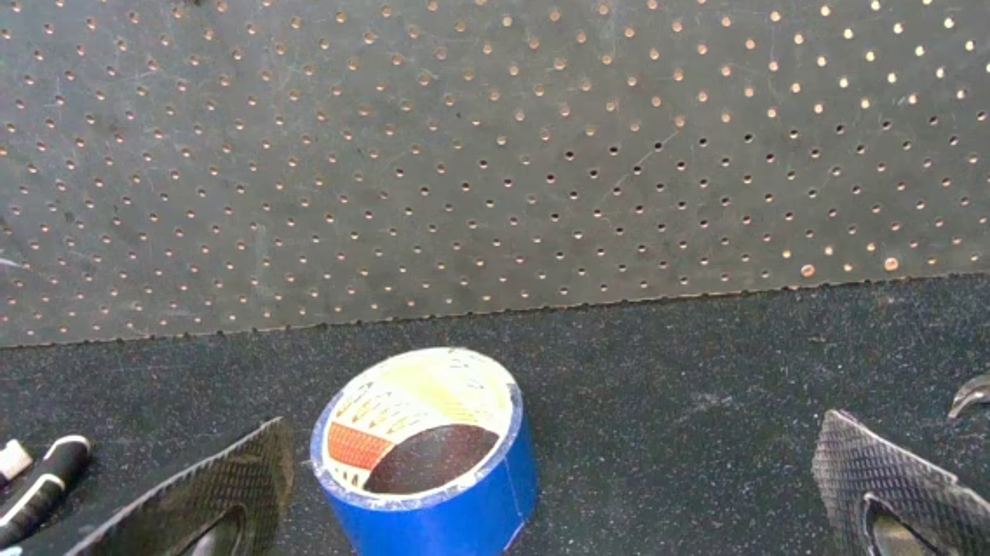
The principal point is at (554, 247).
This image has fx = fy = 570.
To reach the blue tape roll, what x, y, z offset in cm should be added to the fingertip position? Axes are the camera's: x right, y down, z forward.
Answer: (-3.5, 7.3, 11.7)
